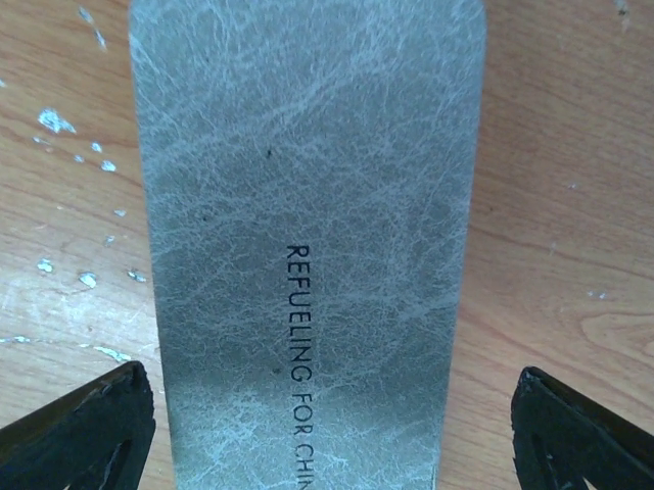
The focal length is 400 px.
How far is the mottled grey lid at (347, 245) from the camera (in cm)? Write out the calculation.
Real size ≈ 6.2 cm
Edges: (151, 245), (463, 245)
Size in the image = 463 − 151 = 312 px
Depth = focal length × real size / size in the image = 400 × 6.2 / 312 = 7.9 cm
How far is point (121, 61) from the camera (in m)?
0.100
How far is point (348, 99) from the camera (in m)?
0.072
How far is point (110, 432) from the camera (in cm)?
7.8
